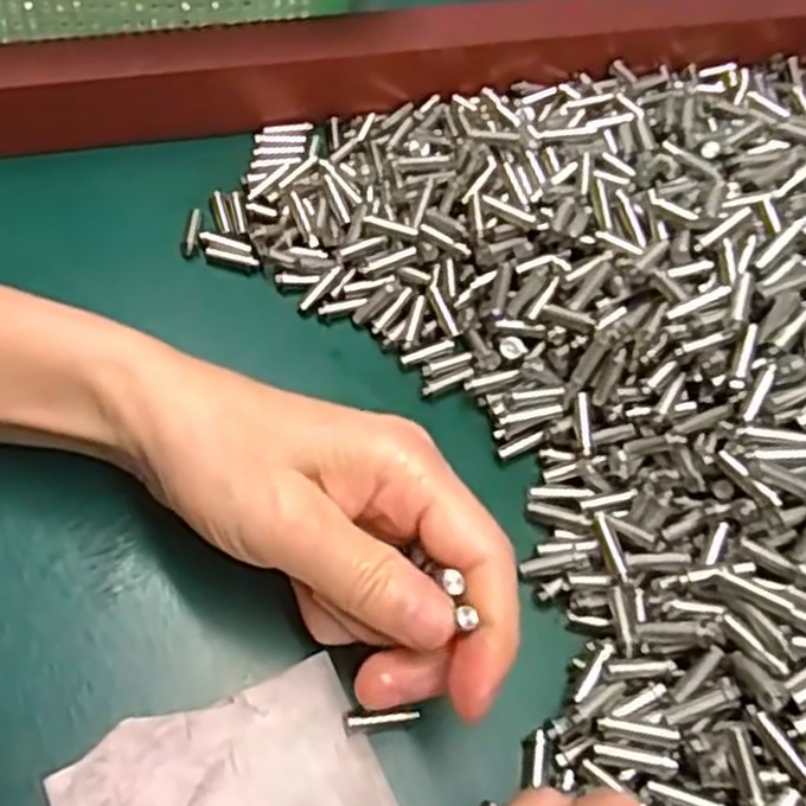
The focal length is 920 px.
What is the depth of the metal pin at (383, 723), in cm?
26.1
